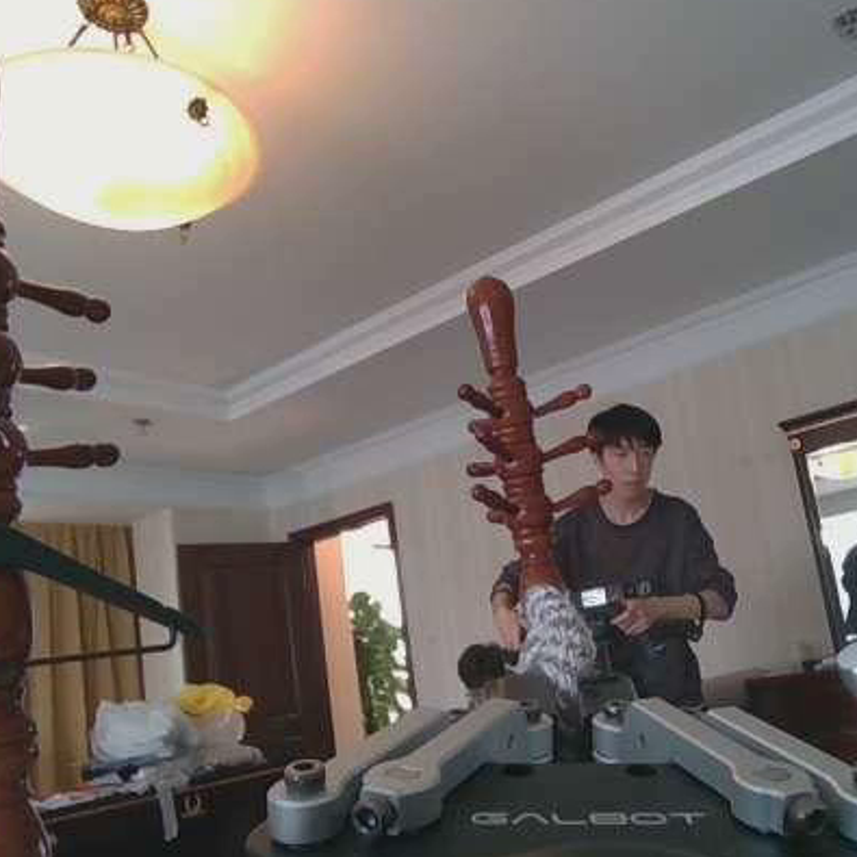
1. Hey, how wide's the ceiling lamp at column 116, row 139? Tell me briefly.
roughly 46 cm
